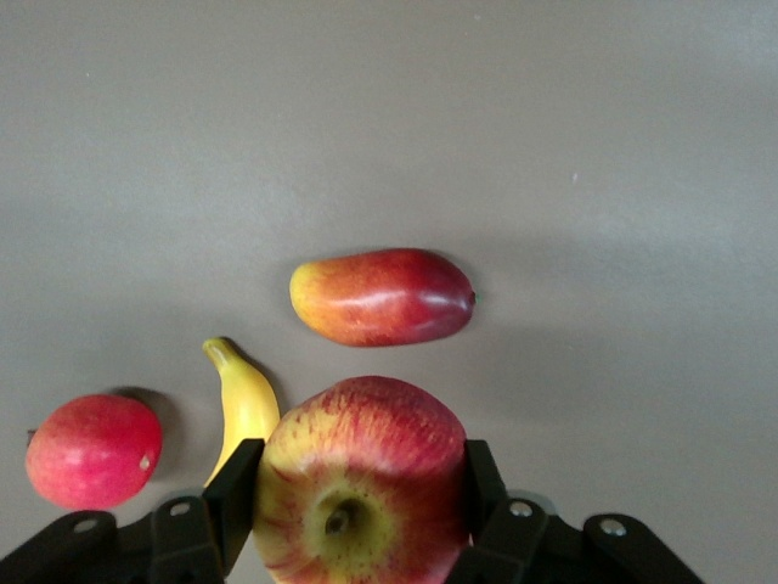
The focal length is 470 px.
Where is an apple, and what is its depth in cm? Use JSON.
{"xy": [360, 481], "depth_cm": 13.2}
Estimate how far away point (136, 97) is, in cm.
33.1
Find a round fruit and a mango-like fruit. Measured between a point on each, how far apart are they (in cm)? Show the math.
Round fruit: at (92, 449), depth ≈ 29.7 cm
Mango-like fruit: at (383, 297), depth ≈ 29.2 cm
Gap across the image ≈ 20.9 cm
Depth gap = 29.7 - 29.2 = 0.5 cm
Total distance = √(gap across the image² + depth gap²) = √(20.9² + 0.5²) = 20.9 cm
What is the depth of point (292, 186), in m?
0.338
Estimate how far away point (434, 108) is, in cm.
32.9
